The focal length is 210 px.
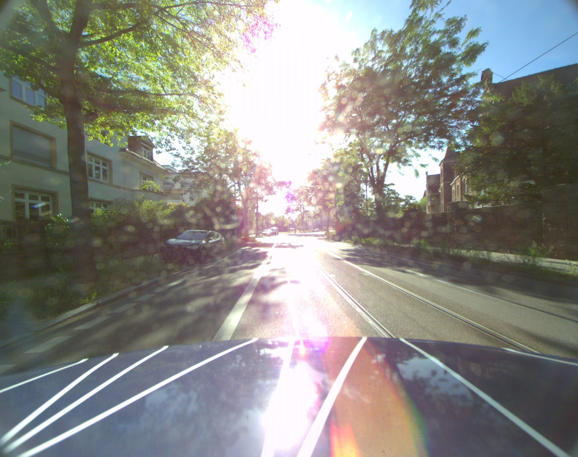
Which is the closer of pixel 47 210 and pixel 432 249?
pixel 432 249

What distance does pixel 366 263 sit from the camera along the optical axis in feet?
32.9

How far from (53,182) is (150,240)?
20.0 feet

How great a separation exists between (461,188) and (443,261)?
43937mm

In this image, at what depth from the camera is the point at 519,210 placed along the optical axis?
9.09 m

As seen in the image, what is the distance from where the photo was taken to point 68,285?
18.6ft

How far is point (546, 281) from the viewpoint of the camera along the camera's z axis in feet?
18.2

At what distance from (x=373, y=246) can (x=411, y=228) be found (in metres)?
3.95

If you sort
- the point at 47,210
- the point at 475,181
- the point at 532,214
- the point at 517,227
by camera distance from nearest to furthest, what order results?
1. the point at 532,214
2. the point at 517,227
3. the point at 47,210
4. the point at 475,181

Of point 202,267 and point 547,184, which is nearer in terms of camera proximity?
point 202,267

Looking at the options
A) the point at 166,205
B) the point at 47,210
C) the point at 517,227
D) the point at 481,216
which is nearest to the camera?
the point at 517,227

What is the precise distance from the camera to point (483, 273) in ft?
23.3

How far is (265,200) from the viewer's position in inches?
1590

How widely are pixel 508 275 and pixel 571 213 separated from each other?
4.09m

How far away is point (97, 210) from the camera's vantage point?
15.6 meters

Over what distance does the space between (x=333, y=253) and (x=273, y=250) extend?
191 inches

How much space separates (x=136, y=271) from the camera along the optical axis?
6703mm

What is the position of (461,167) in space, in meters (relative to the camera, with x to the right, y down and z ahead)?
(12.61, -4.43, 15.25)

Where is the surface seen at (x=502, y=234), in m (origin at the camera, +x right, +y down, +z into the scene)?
(10.15, 0.31, 9.85)

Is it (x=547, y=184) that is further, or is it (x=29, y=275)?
(x=547, y=184)

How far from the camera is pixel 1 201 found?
1030 centimetres

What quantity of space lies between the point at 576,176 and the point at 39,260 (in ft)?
77.9

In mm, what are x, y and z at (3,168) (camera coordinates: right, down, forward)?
(-13629, -2850, 10466)
